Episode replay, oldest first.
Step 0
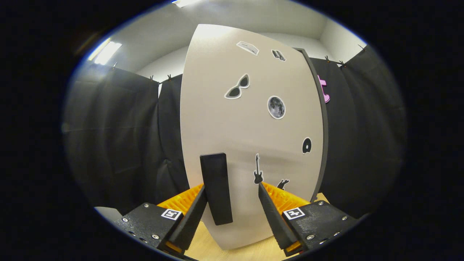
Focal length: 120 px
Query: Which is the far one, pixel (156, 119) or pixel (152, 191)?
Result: Pixel (156, 119).
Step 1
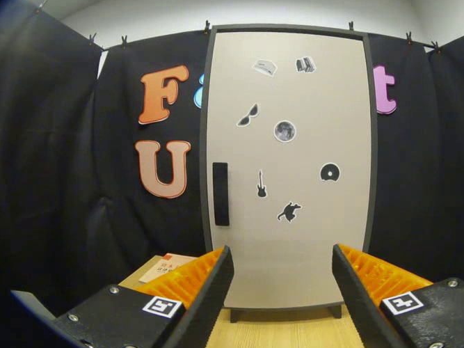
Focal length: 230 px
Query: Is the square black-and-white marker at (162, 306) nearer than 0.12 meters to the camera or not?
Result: Yes.
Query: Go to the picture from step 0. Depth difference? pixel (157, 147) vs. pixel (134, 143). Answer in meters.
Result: 0.178 meters.
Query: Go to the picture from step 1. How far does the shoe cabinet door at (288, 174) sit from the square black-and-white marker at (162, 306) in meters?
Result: 0.264 meters.
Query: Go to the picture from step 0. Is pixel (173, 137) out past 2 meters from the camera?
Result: No.
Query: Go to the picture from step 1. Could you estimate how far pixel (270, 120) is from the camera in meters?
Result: 0.305 meters.
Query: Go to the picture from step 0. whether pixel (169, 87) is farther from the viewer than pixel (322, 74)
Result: Yes.
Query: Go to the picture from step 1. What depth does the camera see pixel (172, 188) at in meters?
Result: 0.883 meters.
